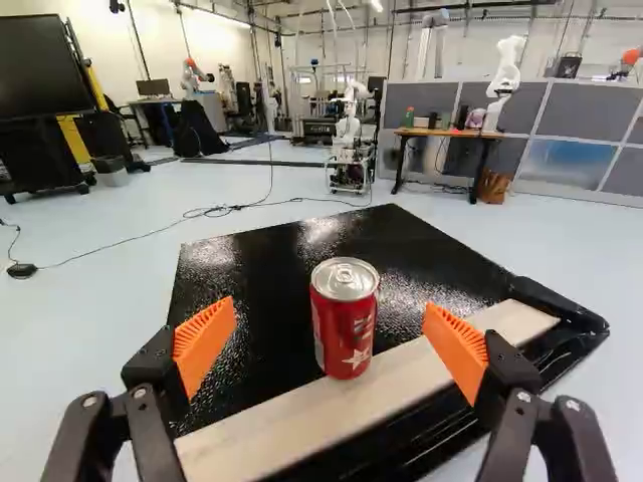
Operator: Depth of the red can located at (344, 319) from the viewer?
Options: 104 mm | 357 mm | 193 mm | 56 mm
Robot: 193 mm
Operator: Estimate depth: point (136, 125).
Options: 5539 mm | 3191 mm
Robot: 5539 mm
Operator: In terms of distance to the camera, which is greater: point (329, 386) or point (328, 141)?
Options: point (328, 141) | point (329, 386)
Robot: point (328, 141)
Operator: How much extra distance from the camera does the pale strip located at (292, 427) have compared with point (86, 406)?
Options: 215 mm | 445 mm | 104 mm | 50 mm
Robot: 104 mm
